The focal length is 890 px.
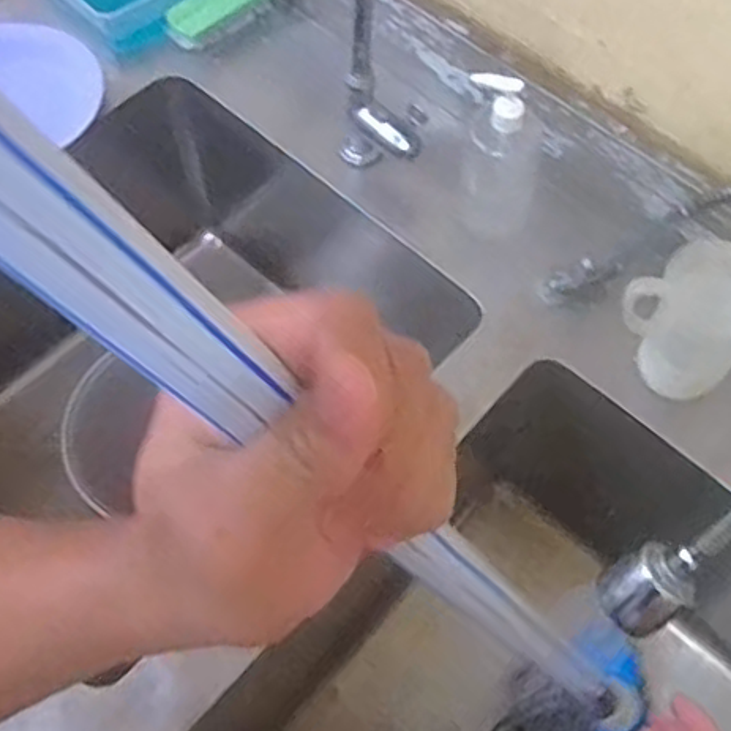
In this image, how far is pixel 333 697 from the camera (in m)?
0.94

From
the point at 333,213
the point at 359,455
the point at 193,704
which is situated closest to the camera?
the point at 359,455

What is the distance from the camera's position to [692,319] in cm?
74.8

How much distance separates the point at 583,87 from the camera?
0.81 m

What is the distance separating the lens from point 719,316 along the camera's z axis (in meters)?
0.73

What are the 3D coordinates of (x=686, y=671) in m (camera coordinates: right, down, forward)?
(0.391, 0.367, 1.093)

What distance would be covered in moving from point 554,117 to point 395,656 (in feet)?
1.85

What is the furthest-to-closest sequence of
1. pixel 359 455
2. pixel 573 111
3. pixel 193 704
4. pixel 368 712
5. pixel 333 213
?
pixel 333 213
pixel 368 712
pixel 573 111
pixel 193 704
pixel 359 455

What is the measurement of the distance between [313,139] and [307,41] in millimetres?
134

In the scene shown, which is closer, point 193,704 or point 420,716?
point 193,704

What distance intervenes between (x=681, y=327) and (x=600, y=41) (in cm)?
26.5

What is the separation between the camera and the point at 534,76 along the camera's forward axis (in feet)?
2.72

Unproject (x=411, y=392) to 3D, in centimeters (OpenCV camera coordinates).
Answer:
(1.2, 0.6, 23.2)

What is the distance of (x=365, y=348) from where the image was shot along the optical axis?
0.22 meters

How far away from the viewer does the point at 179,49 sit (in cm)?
102.0

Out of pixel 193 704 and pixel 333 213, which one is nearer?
pixel 193 704

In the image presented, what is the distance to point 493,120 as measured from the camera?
76.3cm

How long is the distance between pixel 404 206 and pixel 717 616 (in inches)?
23.73

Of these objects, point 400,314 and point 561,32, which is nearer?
point 561,32

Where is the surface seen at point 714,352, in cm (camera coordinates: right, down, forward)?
(30.0, -1.2, 74.5)

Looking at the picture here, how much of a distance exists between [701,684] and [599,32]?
772 mm

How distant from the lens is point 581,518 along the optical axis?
90.1 centimetres

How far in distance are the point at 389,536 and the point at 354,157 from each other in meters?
0.72
